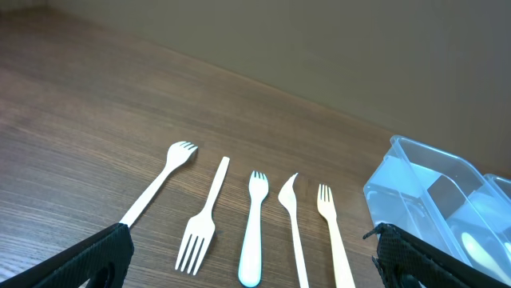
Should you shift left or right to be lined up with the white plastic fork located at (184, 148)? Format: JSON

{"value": "left"}

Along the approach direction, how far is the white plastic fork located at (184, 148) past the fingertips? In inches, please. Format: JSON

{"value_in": 9.1}

